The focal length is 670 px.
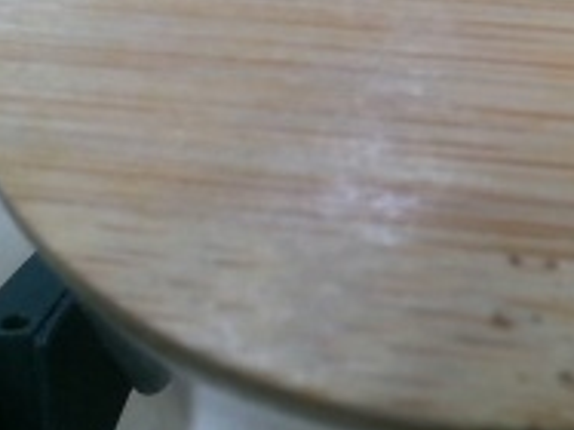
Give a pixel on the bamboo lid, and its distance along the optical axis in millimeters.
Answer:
[446, 109], 52 millimeters

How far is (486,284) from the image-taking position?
0.148 ft

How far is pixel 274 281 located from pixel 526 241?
0.018 meters

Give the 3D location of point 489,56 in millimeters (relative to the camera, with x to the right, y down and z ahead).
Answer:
(17, -13, 54)

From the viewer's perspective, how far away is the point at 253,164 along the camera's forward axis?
0.049 meters

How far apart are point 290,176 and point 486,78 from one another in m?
0.018

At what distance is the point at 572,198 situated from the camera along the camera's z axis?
0.048 meters

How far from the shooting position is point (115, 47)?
0.180ft

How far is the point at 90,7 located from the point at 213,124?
0.055 ft

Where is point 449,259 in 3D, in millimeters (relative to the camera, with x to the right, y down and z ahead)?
(11, 3, 46)

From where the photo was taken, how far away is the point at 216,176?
0.049m

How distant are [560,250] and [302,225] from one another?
0.018 m

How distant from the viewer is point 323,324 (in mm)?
44

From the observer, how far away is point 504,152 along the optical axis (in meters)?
0.050

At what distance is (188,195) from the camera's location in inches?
1.90
